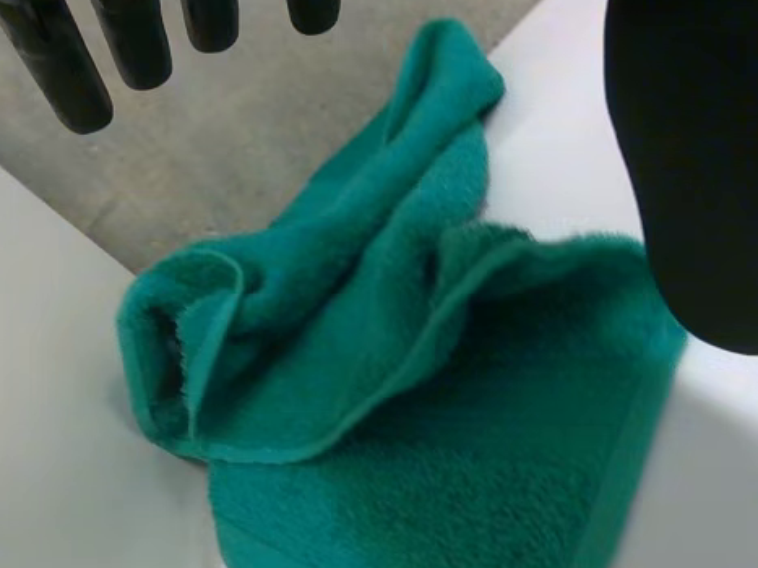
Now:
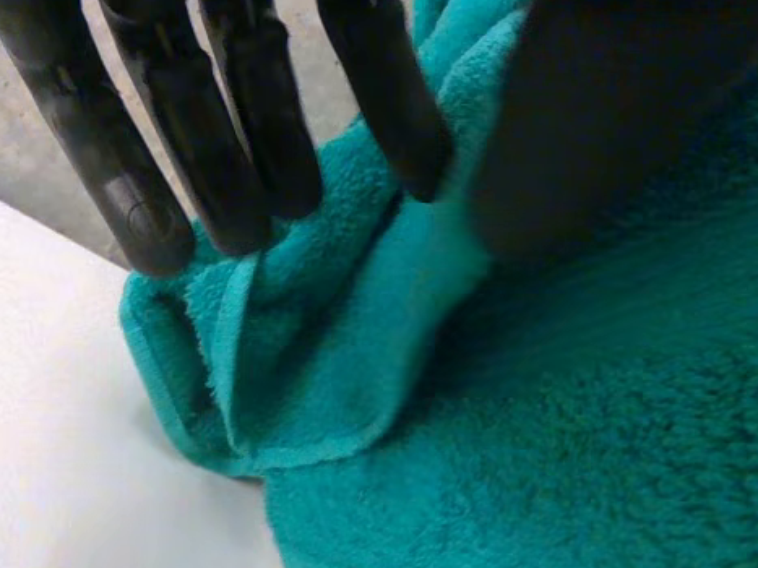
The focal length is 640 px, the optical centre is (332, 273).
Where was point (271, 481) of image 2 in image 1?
[215, 468]
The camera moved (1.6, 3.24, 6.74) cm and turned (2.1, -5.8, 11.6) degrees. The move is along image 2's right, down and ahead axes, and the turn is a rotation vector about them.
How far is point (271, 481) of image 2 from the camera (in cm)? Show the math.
Match in image 1: (215, 468)
Lens distortion: small
Without the rotation = (215, 468) rotated by (-2.1, 5.8, -11.6) degrees = (323, 505)
Shift in x = 323 - 271 = 52 px
Pixels from centre = 323 - 332 = -9 px
Depth = (focal length * move right - pixels from centre * move ahead) / shift = (640 * 1.6 - (-9) * 6.74) / 52 = (1024 - (-60.66)) / 52 = 1084.66 / 52 = 20.9 cm
